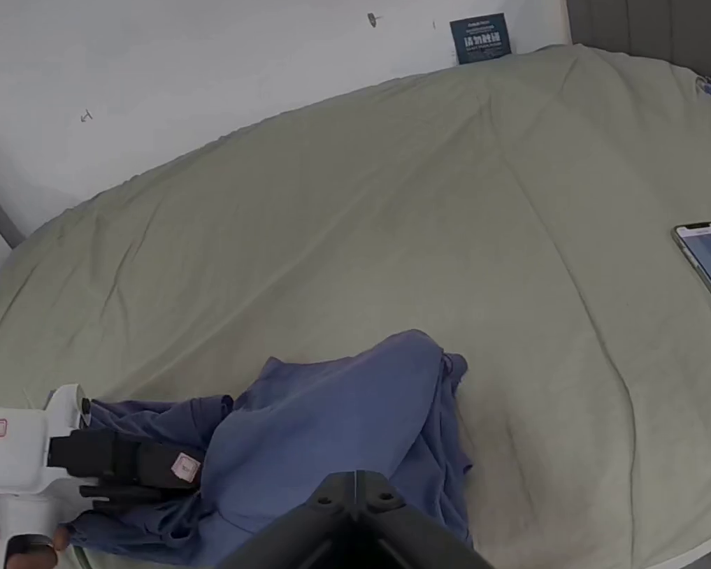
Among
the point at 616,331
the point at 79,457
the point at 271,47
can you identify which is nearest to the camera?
the point at 79,457

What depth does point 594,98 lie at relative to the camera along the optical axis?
1.856ft

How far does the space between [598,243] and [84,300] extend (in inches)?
28.96

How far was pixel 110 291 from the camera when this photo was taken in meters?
0.556

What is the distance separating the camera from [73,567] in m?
0.242

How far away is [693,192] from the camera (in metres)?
0.350

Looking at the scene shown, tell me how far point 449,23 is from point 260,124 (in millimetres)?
642

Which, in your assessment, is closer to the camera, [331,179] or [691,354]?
[691,354]

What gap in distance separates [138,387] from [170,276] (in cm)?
19.3

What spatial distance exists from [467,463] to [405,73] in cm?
116.7

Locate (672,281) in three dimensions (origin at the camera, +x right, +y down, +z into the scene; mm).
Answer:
(285, -7, 284)

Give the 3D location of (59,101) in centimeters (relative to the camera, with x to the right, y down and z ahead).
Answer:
(-101.5, -65.2, 103.2)

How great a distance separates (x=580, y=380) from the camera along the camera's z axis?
0.831ft

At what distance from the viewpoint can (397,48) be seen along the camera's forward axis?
1061 millimetres

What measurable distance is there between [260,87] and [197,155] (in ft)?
0.994

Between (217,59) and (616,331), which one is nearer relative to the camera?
(616,331)

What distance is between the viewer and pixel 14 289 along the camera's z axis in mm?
787

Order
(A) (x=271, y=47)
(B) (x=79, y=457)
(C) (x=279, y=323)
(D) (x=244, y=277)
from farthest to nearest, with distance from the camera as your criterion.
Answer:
(A) (x=271, y=47) > (D) (x=244, y=277) > (C) (x=279, y=323) > (B) (x=79, y=457)

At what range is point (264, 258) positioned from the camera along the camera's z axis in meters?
0.480

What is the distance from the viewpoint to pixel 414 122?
2.241 ft

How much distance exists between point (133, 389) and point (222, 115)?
102.9 centimetres

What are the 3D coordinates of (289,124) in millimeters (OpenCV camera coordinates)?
(-167, -405, 947)

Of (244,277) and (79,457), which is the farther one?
(244,277)
